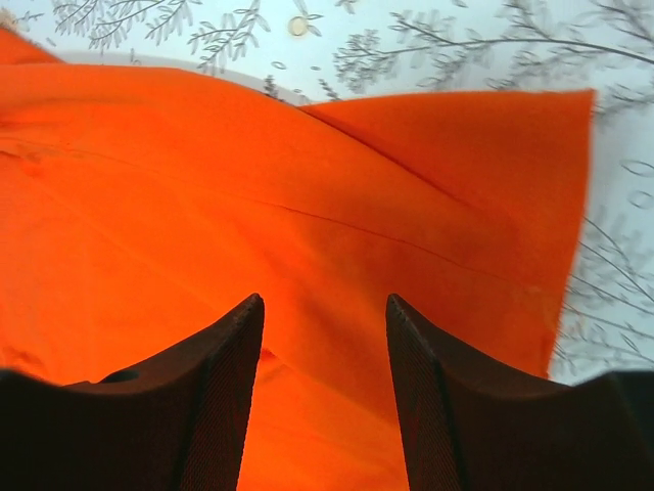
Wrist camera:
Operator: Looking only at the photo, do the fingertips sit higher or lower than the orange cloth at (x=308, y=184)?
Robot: Lower.
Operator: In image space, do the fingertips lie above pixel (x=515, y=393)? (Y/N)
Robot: Y.
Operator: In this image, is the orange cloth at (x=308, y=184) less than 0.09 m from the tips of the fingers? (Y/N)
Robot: Y.
